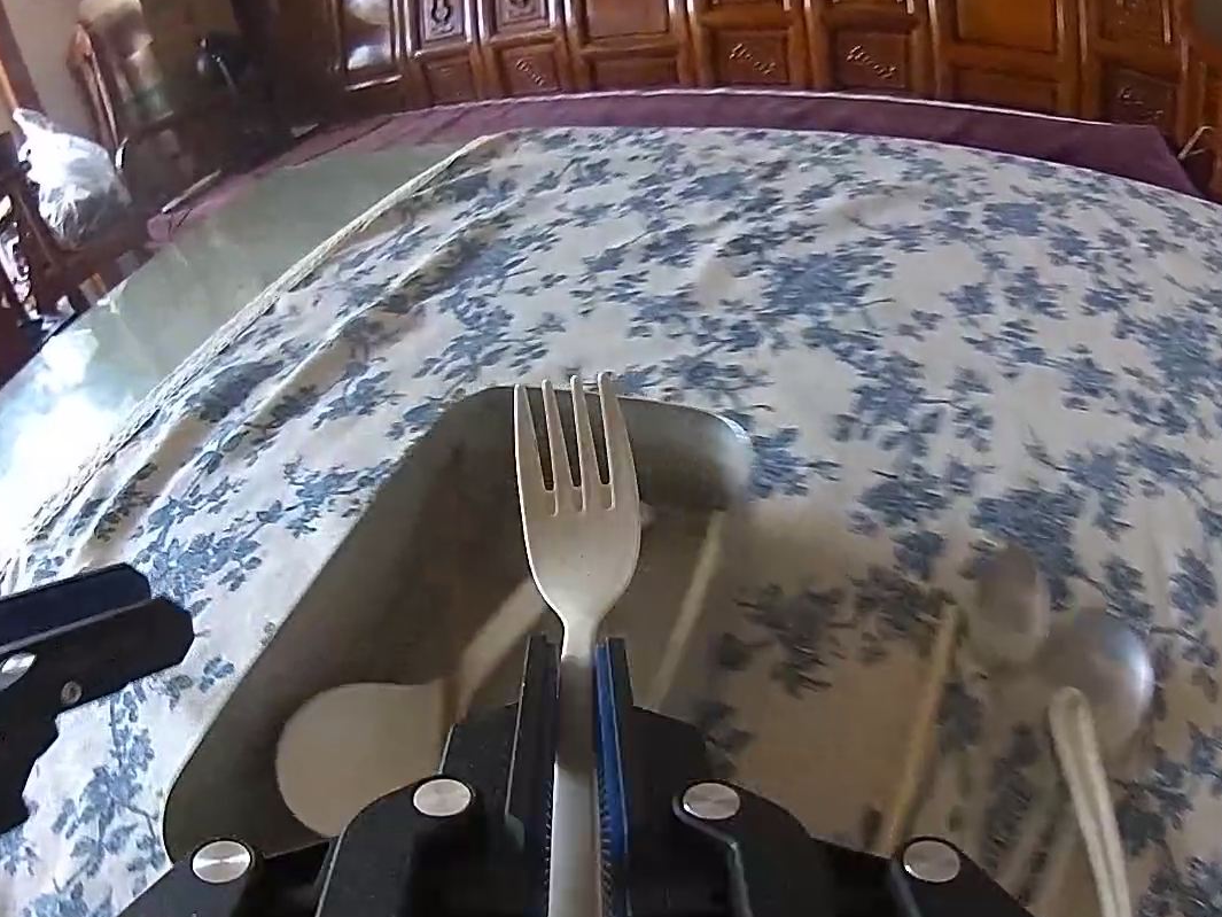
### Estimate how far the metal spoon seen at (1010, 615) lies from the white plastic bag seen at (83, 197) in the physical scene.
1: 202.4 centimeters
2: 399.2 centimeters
1: 202.4 centimeters

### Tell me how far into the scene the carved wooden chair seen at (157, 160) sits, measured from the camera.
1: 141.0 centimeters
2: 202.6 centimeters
1: 141.0 centimeters

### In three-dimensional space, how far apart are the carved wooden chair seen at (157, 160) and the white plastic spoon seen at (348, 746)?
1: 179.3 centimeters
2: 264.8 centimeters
1: 179.3 centimeters

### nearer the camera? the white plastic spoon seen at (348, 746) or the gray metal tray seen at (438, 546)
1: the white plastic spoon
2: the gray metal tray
1: the white plastic spoon

